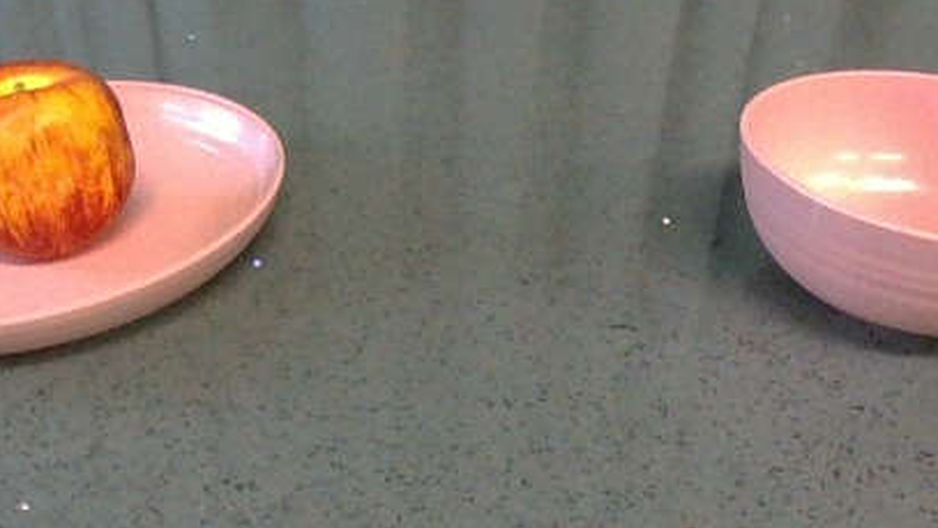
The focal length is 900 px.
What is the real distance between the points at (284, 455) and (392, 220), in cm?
14.2
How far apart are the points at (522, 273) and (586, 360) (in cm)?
5.5
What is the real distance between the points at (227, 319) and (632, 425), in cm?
14.6
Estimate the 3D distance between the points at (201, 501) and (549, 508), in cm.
9.7
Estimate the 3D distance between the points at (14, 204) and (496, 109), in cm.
25.3
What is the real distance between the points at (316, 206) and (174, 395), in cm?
12.9
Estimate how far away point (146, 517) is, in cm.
24.7
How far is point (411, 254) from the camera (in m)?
0.360
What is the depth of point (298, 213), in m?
0.382
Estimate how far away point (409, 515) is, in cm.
24.7
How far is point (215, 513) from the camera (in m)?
0.249
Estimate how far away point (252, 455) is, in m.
0.268
